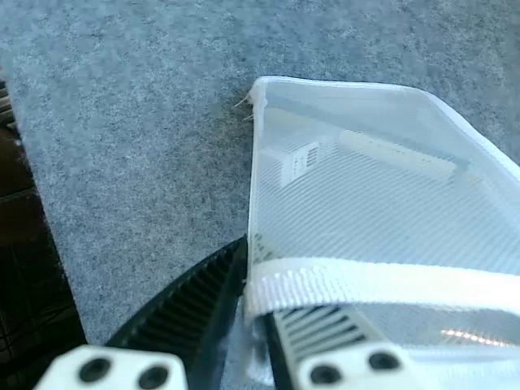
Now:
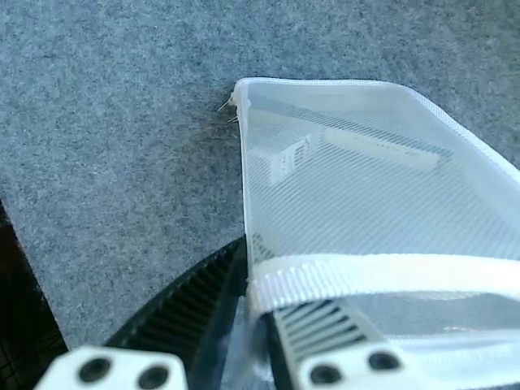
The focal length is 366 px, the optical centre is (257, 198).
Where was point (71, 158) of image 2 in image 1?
[106, 140]
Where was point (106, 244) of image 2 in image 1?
[132, 229]
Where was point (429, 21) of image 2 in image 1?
[478, 43]
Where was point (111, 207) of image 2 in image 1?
[141, 193]
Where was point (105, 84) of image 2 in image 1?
[148, 70]
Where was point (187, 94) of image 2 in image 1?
[228, 89]
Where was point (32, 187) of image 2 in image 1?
[65, 164]
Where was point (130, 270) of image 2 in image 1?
[153, 257]
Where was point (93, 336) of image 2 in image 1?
[110, 319]
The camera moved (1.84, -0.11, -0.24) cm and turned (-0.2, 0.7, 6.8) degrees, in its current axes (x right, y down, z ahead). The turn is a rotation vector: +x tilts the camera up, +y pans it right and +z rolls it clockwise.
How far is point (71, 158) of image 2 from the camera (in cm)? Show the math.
In image 1: (106, 140)
Lens distortion: small
Corrected for the turn = (106, 140) rotated by (0.2, -0.7, -6.8) degrees = (95, 157)
Shift in x = 95 - 71 = 24 px
Pixels from centre = 95 - 257 = -162 px
Depth = (focal length * move right - pixels from centre * move ahead) / shift = (366 * 1.84 - (-162) * (-0.24)) / 24 = (673.44 - 38.88) / 24 = 634.56 / 24 = 26.4 cm
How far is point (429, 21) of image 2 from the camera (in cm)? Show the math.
In image 1: (478, 43)
Lens distortion: small
Corrected for the turn = (478, 43) rotated by (0.2, -0.7, -6.8) degrees = (452, 18)
Shift in x = 452 - 429 = 23 px
Pixels from centre = 452 - 257 = 195 px
Depth = (focal length * move right - pixels from centre * move ahead) / shift = (366 * 1.84 - 195 * (-0.24)) / 23 = (673.44 - (-46.8)) / 23 = 720.24 / 23 = 31.3 cm
